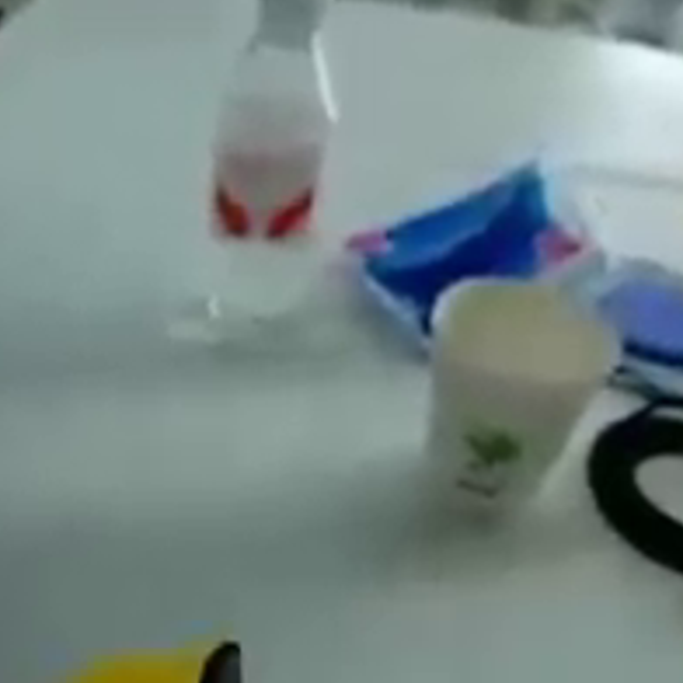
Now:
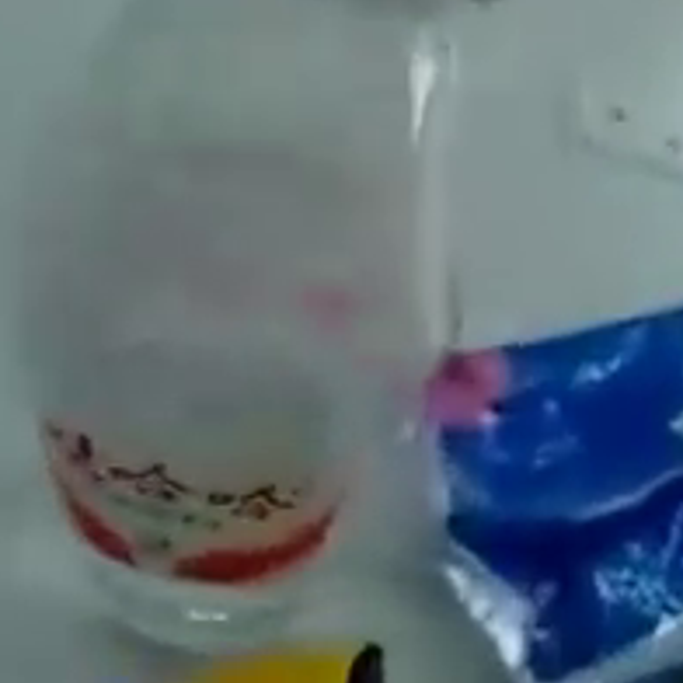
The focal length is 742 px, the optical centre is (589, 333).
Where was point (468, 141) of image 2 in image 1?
[346, 167]
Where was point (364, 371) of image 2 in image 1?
[316, 125]
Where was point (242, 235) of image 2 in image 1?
[284, 87]
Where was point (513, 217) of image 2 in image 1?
[380, 193]
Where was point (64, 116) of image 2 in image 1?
[127, 190]
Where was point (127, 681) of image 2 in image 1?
[231, 365]
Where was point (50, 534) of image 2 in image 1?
[183, 324]
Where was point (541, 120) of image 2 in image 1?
[386, 151]
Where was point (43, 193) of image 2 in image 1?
[132, 219]
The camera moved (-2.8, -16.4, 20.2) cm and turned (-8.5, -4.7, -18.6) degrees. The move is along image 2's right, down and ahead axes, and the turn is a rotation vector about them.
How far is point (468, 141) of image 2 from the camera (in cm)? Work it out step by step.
In image 1: (346, 167)
Lens distortion: too large to triangulate
Estimated depth ≈ 31.4 cm
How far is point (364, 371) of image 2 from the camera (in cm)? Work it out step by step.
In image 1: (316, 125)
Lens distortion: too large to triangulate
Estimated depth ≈ 8.0 cm
